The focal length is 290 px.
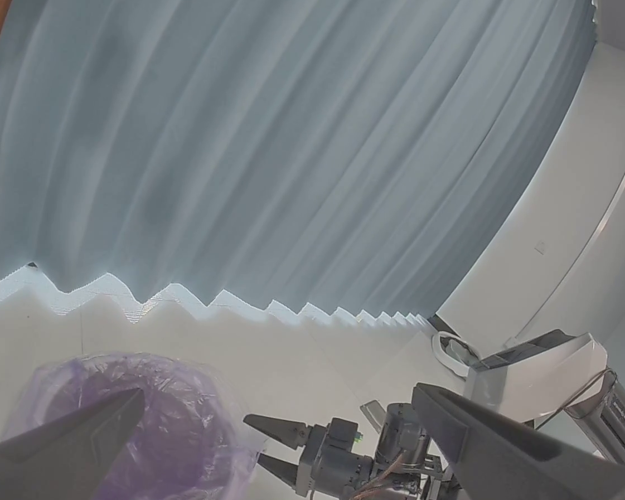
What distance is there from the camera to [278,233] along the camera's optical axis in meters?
0.88

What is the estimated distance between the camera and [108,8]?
1.117 ft

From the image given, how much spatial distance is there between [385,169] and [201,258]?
645mm

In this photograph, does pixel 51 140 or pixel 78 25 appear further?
pixel 51 140

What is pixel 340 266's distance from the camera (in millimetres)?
1132

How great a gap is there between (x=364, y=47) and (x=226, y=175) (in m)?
0.46

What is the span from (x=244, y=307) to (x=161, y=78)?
77.8 centimetres

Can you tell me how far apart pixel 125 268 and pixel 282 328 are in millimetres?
586

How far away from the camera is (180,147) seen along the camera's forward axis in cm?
56.7

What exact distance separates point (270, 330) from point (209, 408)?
0.66 m

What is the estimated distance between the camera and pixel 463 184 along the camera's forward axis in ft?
4.16

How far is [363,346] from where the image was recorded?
1.27 meters

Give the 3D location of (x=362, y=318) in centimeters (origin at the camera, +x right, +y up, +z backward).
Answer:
(27.3, -36.6, -154.4)

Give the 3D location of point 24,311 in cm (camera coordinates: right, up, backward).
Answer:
(-62.3, -13.9, -44.0)

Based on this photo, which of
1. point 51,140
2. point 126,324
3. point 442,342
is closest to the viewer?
point 51,140

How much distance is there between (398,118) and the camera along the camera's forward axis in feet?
2.69

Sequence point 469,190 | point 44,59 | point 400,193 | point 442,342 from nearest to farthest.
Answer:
point 44,59 → point 400,193 → point 469,190 → point 442,342

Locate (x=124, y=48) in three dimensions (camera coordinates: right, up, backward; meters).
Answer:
(-0.308, 0.348, -0.365)

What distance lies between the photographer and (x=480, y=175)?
1314 mm

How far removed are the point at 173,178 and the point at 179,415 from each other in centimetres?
48.2

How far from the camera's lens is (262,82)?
20.01 inches

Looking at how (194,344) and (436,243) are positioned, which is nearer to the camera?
(194,344)
